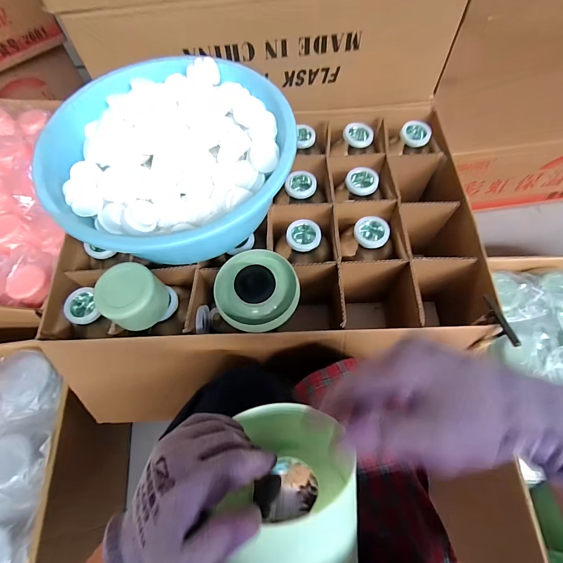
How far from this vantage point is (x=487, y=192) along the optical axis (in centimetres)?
94.2

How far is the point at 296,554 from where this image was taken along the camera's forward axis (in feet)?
0.747

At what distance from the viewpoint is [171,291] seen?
488 millimetres

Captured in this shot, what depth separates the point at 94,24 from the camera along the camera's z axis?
1.764 ft

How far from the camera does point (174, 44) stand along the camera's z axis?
56.5 cm

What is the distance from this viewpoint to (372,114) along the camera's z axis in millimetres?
676

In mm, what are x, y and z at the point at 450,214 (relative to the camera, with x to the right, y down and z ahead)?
(299, -118, 577)

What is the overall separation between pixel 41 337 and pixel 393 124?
728mm

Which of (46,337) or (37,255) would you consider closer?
(46,337)

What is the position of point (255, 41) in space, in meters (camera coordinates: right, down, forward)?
(-0.044, -0.416, 0.566)

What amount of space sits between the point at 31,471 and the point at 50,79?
1260 millimetres

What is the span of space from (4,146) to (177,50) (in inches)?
22.74

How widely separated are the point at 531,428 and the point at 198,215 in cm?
44.2

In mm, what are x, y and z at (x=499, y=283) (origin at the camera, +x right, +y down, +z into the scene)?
(426, 5, 639)

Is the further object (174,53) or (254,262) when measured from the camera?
(174,53)

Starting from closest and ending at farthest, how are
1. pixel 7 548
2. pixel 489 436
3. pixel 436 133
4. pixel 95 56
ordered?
1. pixel 489 436
2. pixel 7 548
3. pixel 95 56
4. pixel 436 133

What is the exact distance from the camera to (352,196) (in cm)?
60.3

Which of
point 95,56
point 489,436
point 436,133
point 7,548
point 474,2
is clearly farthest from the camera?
point 474,2

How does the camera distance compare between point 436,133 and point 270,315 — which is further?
point 436,133

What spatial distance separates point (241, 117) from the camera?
0.504m

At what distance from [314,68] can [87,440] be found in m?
0.770

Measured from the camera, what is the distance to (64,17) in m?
0.516

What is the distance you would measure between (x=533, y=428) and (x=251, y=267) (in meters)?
0.367
